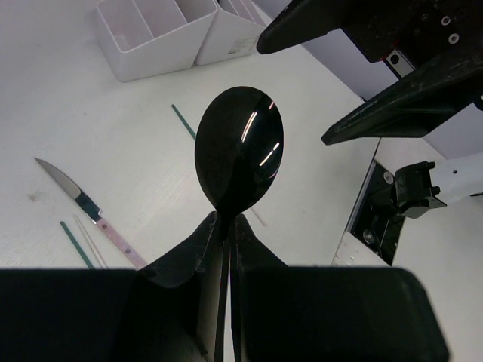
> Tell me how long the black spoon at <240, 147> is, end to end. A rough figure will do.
I'd say 0.05 meters.
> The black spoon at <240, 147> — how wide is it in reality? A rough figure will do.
It measures about 0.04 meters.
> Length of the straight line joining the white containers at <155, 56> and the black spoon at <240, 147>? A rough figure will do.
That's roughly 0.41 meters.
